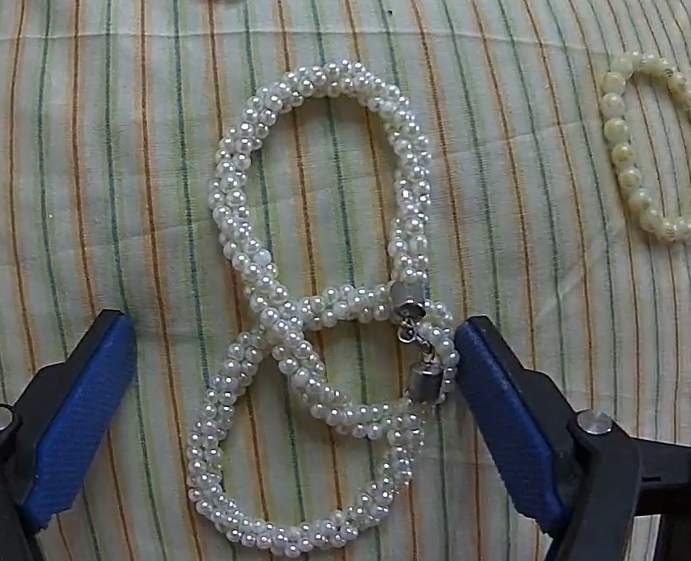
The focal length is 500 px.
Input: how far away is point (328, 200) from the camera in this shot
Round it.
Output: That's 12 centimeters.
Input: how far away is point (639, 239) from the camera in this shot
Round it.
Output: That's 13 centimeters.
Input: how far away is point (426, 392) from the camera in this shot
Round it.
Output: That's 11 centimeters.
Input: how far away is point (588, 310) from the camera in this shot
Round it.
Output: That's 13 centimeters.
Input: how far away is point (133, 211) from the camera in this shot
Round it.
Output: That's 11 centimeters.
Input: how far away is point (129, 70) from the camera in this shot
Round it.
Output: That's 11 centimeters.
